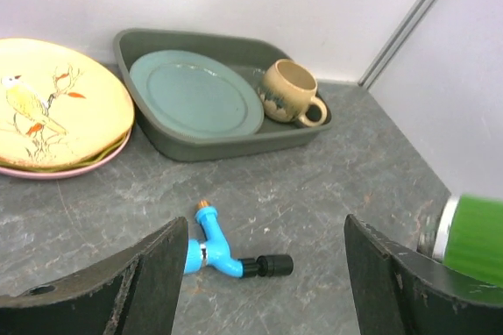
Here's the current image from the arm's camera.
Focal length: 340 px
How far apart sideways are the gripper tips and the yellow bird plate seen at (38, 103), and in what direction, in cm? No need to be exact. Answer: 28 centimetres to the left
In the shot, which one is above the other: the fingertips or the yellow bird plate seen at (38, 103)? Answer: the yellow bird plate seen at (38, 103)
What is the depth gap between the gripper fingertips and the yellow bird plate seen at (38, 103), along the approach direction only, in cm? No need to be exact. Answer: 26 centimetres
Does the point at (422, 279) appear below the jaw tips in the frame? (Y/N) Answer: Y
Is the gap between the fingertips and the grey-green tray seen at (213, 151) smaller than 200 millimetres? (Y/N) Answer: N
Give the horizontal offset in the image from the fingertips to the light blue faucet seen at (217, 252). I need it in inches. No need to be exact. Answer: 2 inches to the left
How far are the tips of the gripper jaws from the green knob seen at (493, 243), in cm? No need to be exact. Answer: 8 centimetres
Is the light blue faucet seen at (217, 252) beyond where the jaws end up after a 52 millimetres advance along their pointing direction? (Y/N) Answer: Y
